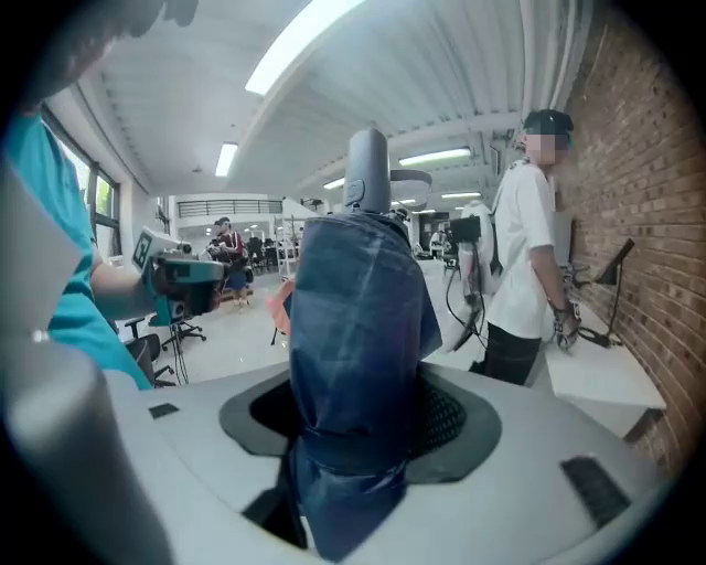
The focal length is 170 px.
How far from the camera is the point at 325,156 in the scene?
291.7cm

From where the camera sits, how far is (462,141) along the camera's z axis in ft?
6.953

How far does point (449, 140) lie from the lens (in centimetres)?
217.7

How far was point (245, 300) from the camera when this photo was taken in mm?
3197

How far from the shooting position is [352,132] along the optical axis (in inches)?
85.72

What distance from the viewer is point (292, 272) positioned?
461.6 cm

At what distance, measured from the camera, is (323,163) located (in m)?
3.250

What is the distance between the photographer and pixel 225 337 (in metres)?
1.920

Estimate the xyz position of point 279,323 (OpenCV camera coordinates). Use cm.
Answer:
(-82.5, 46.1, 166.9)

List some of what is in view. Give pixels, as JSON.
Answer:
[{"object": "umbrella", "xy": [359, 331]}]

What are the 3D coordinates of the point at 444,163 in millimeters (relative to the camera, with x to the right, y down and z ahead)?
(2044, -2738, 3144)

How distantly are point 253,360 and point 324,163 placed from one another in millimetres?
3917

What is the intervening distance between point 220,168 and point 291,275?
10.358 feet
